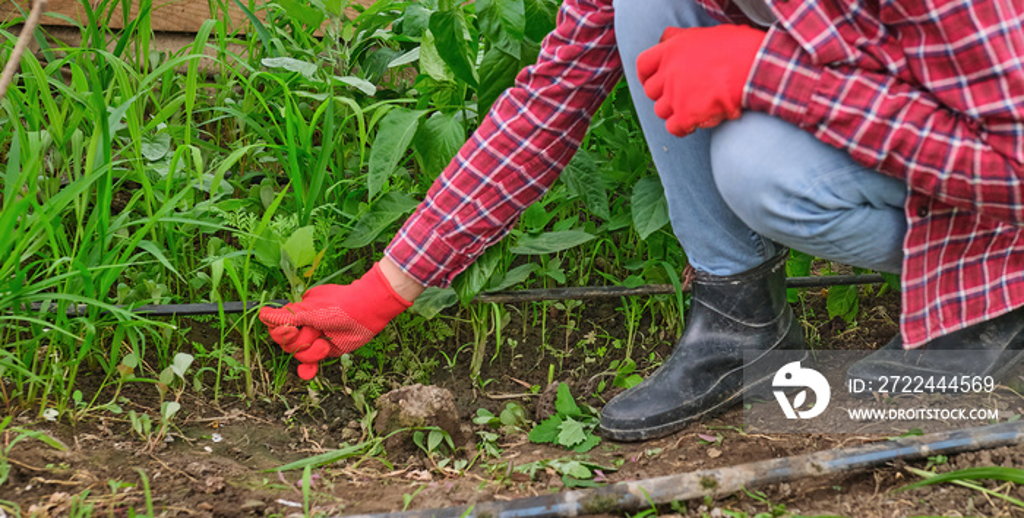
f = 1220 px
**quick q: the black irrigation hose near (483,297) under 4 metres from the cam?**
yes

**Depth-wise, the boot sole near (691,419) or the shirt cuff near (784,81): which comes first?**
the shirt cuff

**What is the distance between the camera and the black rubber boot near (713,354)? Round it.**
1.6 metres

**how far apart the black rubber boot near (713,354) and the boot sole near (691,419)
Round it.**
0.1 metres

